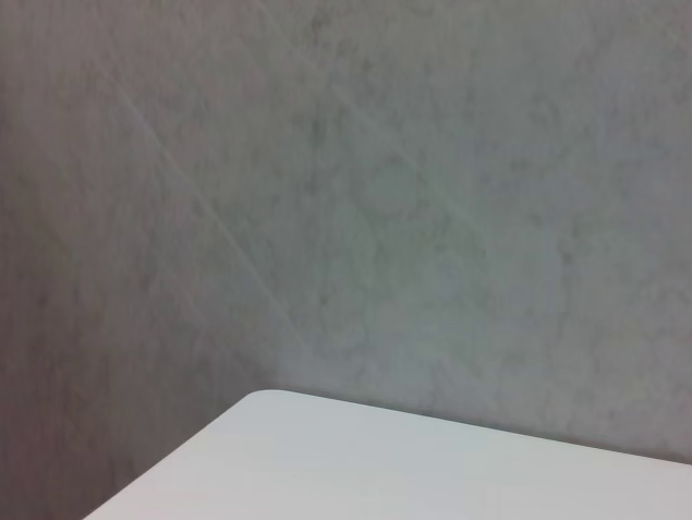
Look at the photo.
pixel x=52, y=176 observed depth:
67.7 cm.
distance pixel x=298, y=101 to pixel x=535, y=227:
22.9 cm.
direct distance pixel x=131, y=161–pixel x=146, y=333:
17.1 cm.
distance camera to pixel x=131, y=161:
64.6 cm.
